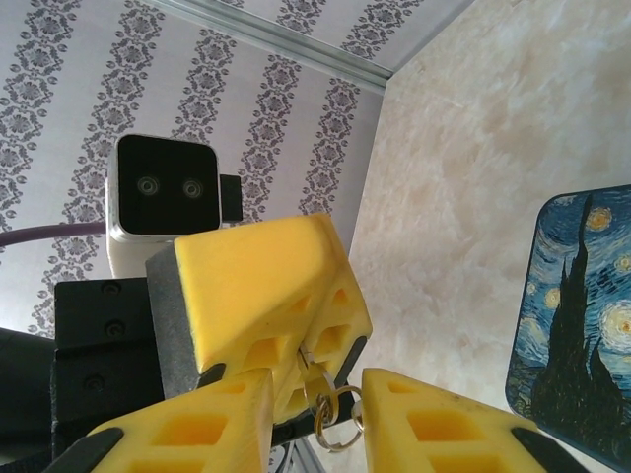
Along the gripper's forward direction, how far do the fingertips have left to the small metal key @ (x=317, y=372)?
0.011 m.

